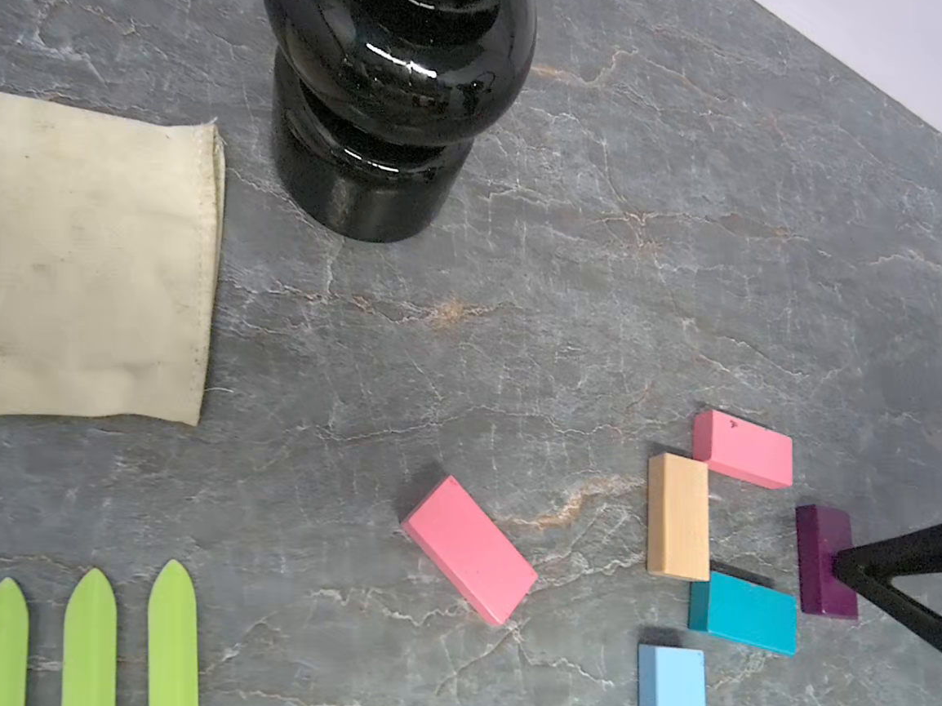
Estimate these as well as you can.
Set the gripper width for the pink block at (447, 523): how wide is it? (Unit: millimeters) Roughly 30 mm.
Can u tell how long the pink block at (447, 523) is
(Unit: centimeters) It comes to about 6.1 cm.
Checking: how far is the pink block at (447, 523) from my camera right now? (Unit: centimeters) Somewhere near 24.1 cm.
